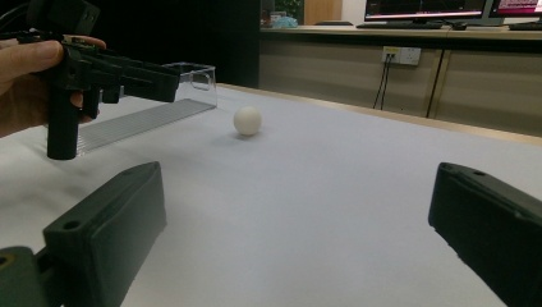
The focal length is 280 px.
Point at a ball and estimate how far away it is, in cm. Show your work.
Location: (247, 119)
Edges: (243, 107), (252, 135)
Size in the image = √((252 − 243)² + (135 − 107)²) = 29 px
Actual size ≈ 4.1 cm
Depth = focal length × actual size ÷ size in the image = 280 × 4.1 ÷ 29 = 39.6 cm
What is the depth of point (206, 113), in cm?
49.0
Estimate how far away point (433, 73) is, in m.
1.350
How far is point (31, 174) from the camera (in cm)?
31.2
